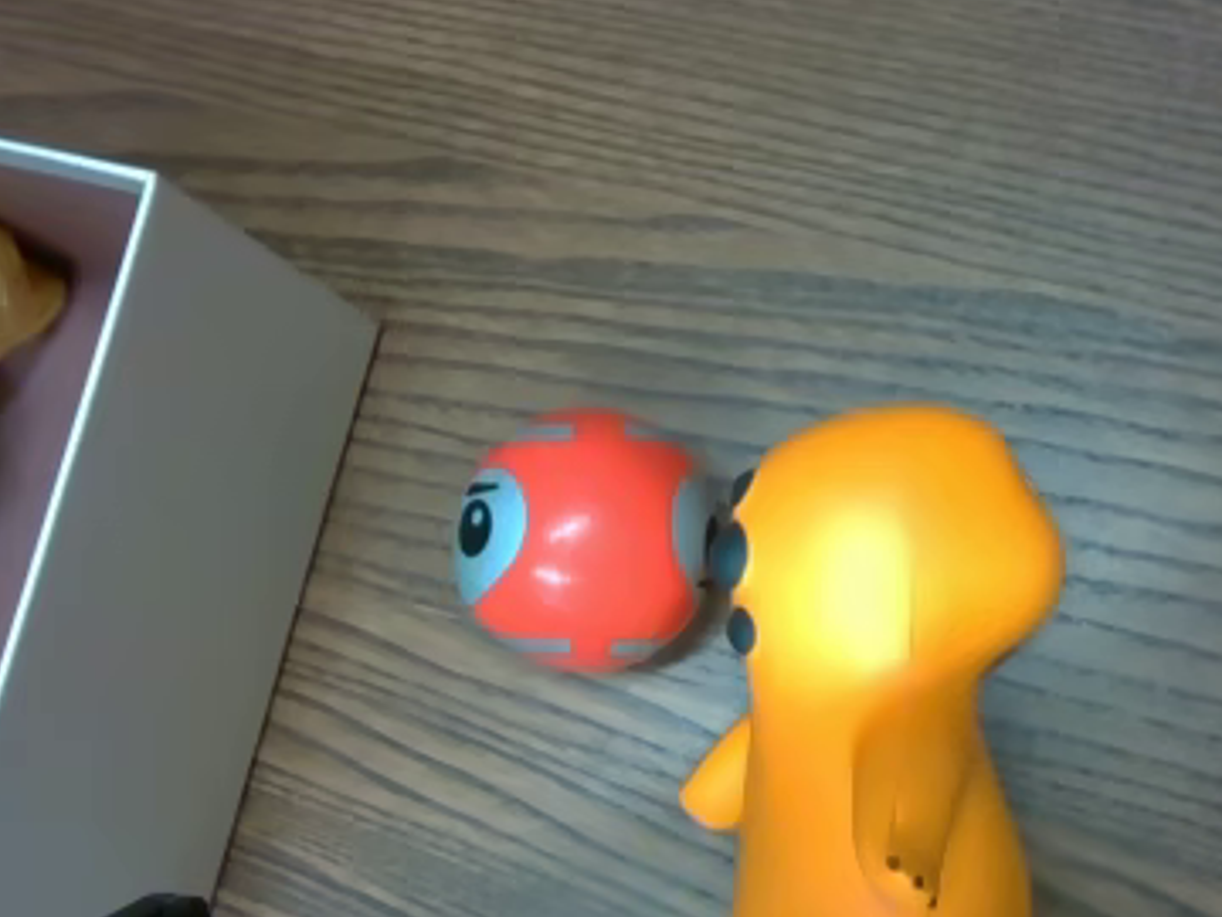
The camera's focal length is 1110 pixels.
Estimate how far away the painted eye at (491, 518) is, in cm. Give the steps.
Physical size ≈ 2.6 cm
Edges: (483, 591), (497, 469)
Size in pixels = √((497 - 483)² + (591 - 469)²) = 123 px
Depth = focal length · physical size / size in pixels = 1110 · 2.6 / 123 = 23.5 cm
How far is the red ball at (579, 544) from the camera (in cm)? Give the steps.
Physical size ≈ 5.5 cm
Edges: (566, 668), (594, 412)
Size in pixels = √((594 - 566)² + (668 - 412)²) = 258 px
Depth = focal length · physical size / size in pixels = 1110 · 5.5 / 258 = 23.7 cm
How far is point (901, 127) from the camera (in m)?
0.282
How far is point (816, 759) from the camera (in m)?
0.207
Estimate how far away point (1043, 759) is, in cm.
25.6
